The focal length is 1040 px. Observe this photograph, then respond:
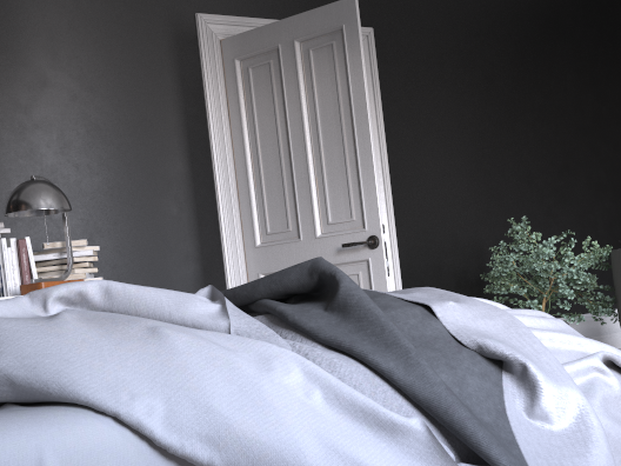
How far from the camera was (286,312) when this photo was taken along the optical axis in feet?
7.77

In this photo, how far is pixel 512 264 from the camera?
23.6 ft

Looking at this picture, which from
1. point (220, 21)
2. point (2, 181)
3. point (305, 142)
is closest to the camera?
point (2, 181)

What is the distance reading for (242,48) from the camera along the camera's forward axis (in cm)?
654

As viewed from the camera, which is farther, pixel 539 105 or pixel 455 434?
pixel 539 105

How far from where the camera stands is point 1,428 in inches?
70.6

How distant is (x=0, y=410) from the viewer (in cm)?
195

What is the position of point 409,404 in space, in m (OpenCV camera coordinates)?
(0.20, 0.35, 2.12)

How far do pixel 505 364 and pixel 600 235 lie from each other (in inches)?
259

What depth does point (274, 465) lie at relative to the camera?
192 centimetres

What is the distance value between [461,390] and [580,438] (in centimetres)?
27

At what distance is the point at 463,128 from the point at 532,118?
763 millimetres

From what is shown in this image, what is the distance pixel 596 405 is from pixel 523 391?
0.17m

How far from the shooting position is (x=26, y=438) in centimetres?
180

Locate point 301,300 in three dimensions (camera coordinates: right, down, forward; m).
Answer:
(-0.02, 0.17, 2.56)

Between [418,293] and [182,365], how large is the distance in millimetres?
839

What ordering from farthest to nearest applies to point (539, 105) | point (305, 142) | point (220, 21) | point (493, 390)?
point (539, 105)
point (220, 21)
point (305, 142)
point (493, 390)

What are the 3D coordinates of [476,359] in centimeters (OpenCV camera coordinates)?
(37, 28, 228)

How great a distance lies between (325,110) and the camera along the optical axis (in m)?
6.16

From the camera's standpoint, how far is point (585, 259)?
6875 millimetres

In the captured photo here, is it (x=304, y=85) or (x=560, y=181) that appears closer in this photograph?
(x=304, y=85)

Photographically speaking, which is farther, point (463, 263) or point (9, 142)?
point (463, 263)

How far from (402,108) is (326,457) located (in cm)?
571
